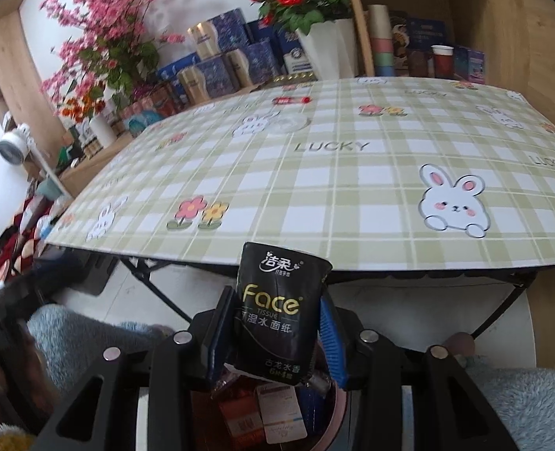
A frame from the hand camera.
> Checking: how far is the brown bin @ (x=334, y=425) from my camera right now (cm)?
19.7 cm.
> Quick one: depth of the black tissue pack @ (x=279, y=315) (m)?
0.103 m.
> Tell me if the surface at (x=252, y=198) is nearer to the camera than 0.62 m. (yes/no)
Yes.
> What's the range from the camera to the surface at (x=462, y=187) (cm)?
18.5 cm.
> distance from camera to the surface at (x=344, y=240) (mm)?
184 mm.
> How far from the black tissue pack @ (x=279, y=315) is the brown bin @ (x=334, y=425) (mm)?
215 mm.
